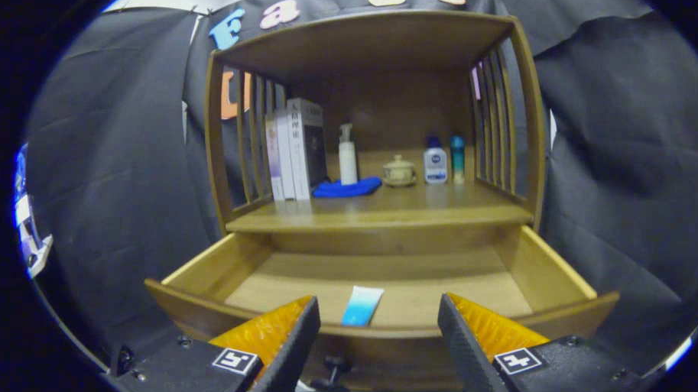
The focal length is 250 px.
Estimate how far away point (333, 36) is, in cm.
33.9
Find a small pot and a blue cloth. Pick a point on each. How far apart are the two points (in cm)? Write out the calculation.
Small pot: pixel (398, 169), depth ≈ 60.3 cm
Blue cloth: pixel (334, 189), depth ≈ 57.1 cm
Difference across the image ≈ 16.4 cm
Depth difference = 60.3 - 57.1 = 3.2 cm
Distance = sqrt(difference across the image^2 + depth difference^2) = sqrt(16.4^2 + 3.2^2) = 16.7 cm
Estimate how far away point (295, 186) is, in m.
0.551
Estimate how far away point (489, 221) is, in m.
0.344
